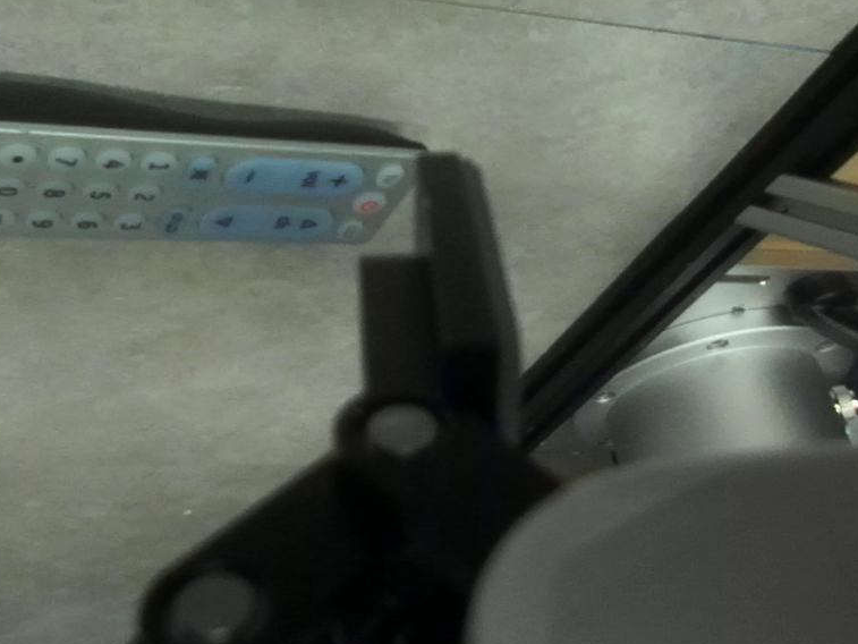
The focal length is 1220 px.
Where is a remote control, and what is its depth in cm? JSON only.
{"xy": [0, 158], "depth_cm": 30.3}
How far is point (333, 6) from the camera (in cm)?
31.7
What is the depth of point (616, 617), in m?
0.075
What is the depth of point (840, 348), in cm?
53.7
